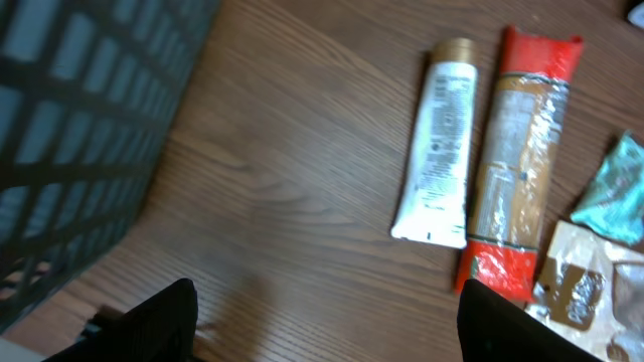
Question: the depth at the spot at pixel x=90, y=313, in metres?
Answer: ~0.328 m

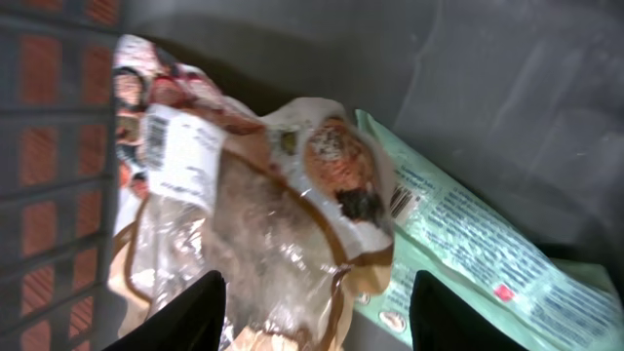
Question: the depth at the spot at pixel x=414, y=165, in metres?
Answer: ~0.118 m

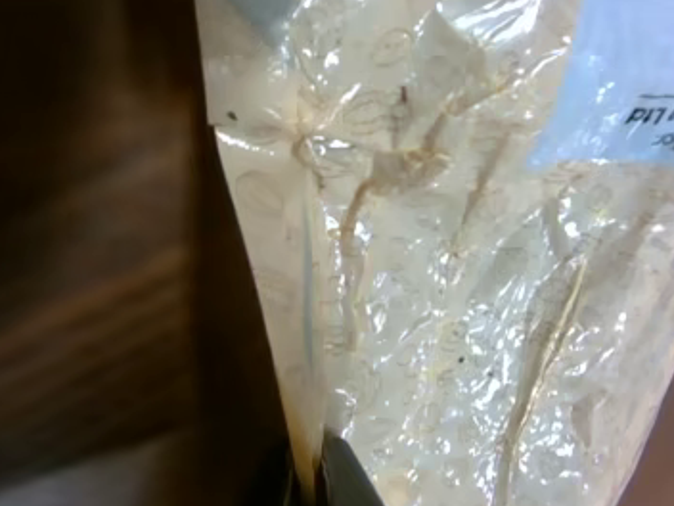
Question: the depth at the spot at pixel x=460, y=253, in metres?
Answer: ~0.123 m

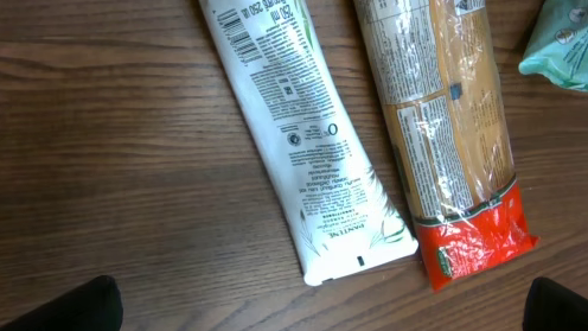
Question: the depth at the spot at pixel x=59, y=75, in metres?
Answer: ~0.200 m

